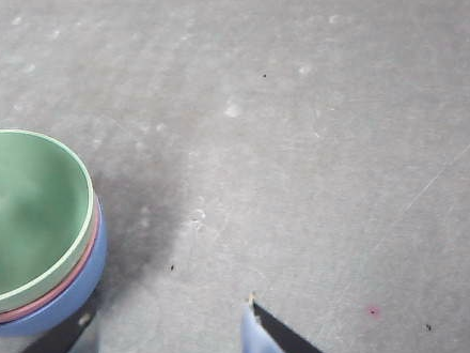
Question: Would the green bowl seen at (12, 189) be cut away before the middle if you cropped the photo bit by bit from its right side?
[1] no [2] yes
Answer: 1

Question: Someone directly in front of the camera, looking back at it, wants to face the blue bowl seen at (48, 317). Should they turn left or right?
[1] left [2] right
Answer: 2

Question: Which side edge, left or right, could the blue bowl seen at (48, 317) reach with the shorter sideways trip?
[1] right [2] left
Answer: 2

